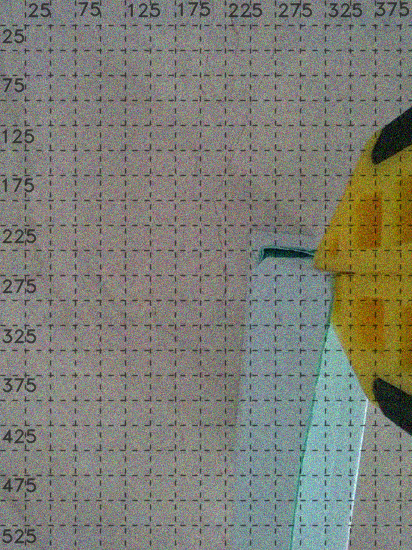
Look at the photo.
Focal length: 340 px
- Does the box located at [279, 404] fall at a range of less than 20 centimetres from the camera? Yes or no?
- Yes
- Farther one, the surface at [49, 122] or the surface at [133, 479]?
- The surface at [133, 479]
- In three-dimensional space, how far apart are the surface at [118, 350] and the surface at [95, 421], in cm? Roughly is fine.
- 6 centimetres
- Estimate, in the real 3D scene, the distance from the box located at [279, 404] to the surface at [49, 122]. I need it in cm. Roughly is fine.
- 21 centimetres
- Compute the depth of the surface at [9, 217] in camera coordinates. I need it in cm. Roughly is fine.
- 22 centimetres
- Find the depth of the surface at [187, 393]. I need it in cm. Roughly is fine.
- 24 centimetres
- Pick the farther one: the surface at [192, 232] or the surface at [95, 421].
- The surface at [95, 421]
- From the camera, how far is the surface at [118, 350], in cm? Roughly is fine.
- 23 centimetres
